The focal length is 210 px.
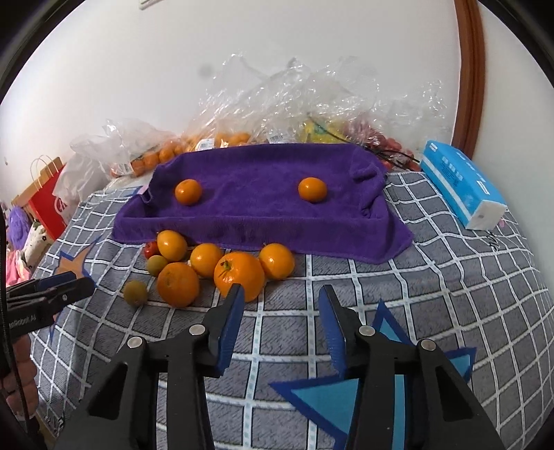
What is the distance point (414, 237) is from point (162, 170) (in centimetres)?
39.5

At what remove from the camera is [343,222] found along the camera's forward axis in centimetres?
19.4

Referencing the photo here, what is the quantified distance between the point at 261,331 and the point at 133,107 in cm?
65.3

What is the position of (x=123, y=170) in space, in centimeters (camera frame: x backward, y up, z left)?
(-39.2, 15.8, 37.8)

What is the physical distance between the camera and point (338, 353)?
7.3 centimetres

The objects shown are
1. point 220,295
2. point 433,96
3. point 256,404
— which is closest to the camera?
point 256,404

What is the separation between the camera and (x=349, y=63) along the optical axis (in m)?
0.238

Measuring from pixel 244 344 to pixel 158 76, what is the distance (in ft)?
1.998

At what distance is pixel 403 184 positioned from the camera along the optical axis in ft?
0.951

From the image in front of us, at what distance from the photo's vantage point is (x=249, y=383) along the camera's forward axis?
12.5 cm

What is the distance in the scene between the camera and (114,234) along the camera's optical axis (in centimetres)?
24.5

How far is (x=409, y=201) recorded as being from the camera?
0.866 feet

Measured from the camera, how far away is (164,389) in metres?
0.114

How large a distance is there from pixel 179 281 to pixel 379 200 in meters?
0.218

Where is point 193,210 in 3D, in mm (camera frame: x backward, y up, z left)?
(-281, 35, 123)

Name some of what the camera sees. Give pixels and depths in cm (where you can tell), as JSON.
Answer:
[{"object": "large orange", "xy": [239, 275], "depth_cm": 16.3}, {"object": "purple towel", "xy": [263, 194], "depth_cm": 29.4}, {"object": "blue tissue pack", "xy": [461, 180], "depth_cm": 20.9}, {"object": "checked blanket", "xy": [433, 298], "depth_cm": 15.1}, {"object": "red paper bag", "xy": [48, 197]}]

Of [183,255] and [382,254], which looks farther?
[183,255]

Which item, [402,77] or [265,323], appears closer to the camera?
[265,323]
